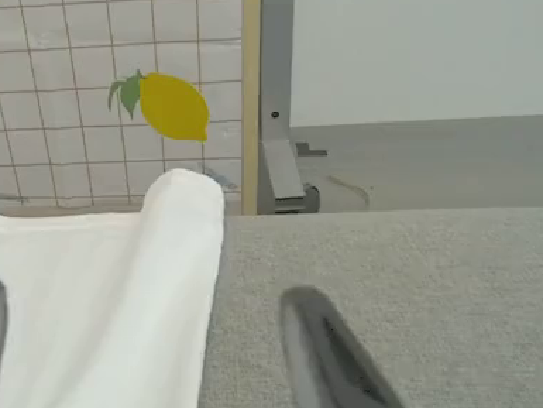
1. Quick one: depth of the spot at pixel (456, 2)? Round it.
39 inches, roughly.
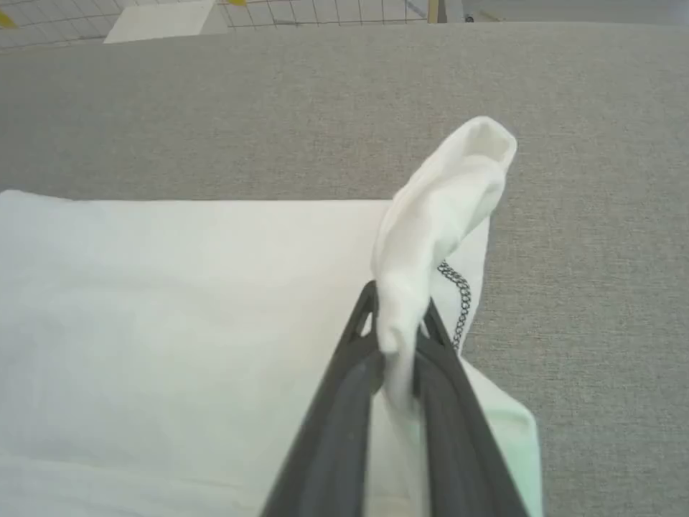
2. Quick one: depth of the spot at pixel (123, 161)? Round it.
10 inches, roughly.
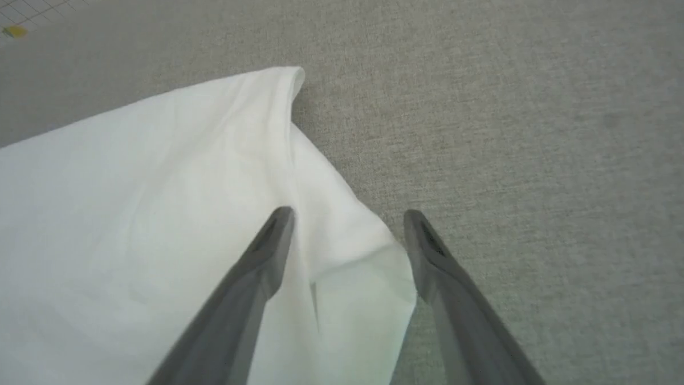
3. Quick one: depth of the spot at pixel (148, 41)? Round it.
8 inches, roughly.
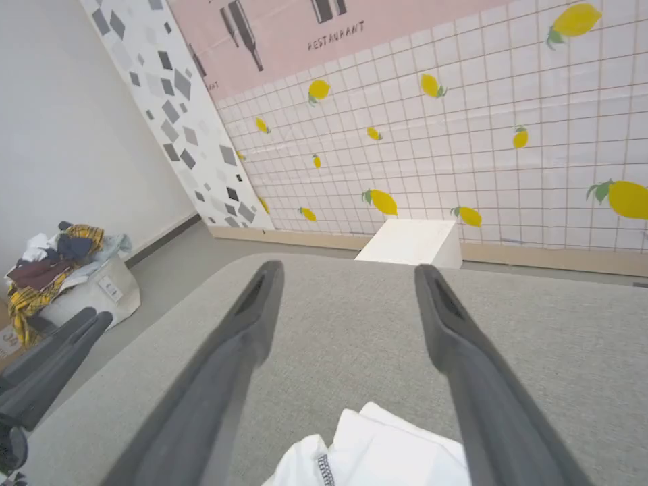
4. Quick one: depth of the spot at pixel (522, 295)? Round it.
13 inches, roughly.
